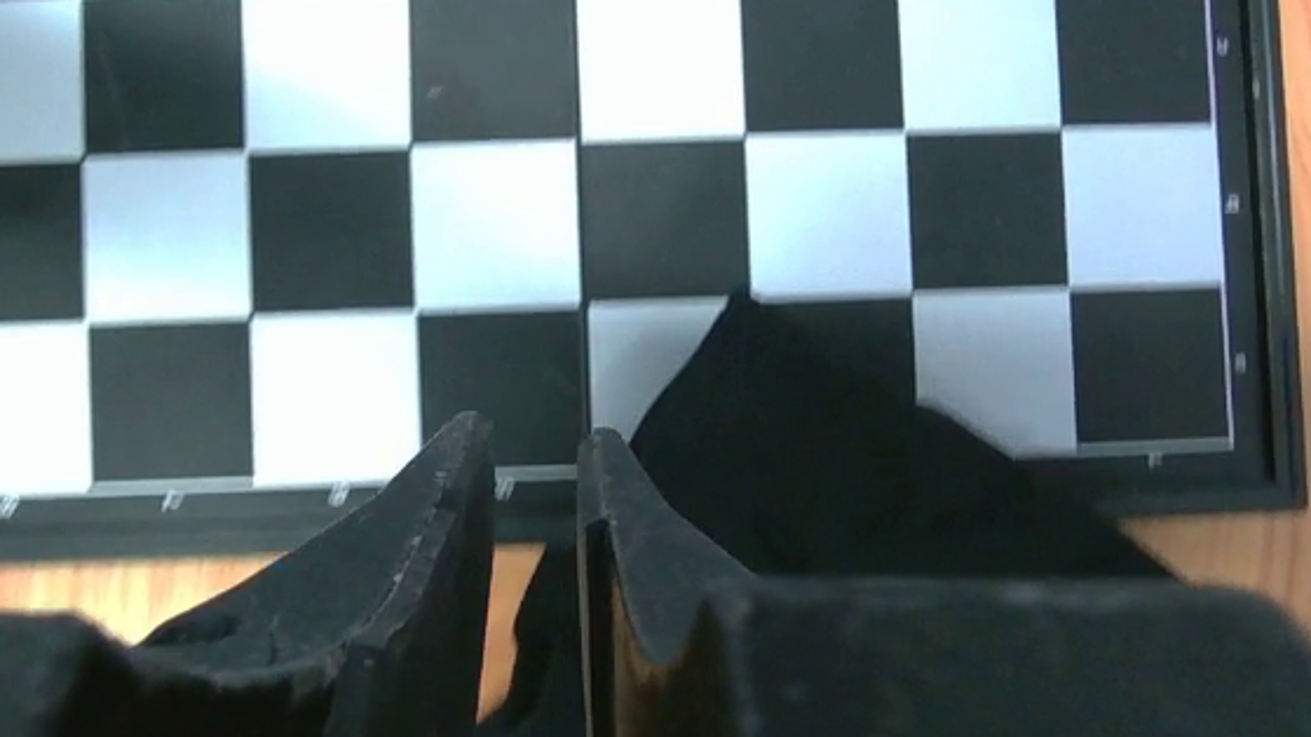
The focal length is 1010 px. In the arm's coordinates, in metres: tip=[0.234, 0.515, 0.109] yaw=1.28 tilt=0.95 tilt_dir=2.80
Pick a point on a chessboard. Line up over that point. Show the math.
Chessboard: pixel (395, 69)
Going straight down, the gripper lands at: (527, 426)
Error right in the picture ~ -0.028 m
Error up in the picture ~ 0.077 m
Picture right, in the arm's axes = (cos(yaw), sin(yaw)) = (cos(1.28), sin(1.28)) = (0.287, 0.958)
Picture up, in the arm's axes = (-sin(yaw), cos(yaw)) = (-0.958, 0.287)
Move = error right * picture right + error up * picture up = -0.028 * (0.287, 0.958) + 0.077 * (-0.958, 0.287) = (-0.082, -0.005) m
New position = tip + move = (0.234, 0.515) + (-0.082, -0.005) = (0.152, 0.510) m
Distance to move = sqrt((-0.082)**2 + (-0.005)**2) = 0.082 m
Already lined up (within 0.02 m)? 0.082 >= 0.02, so no
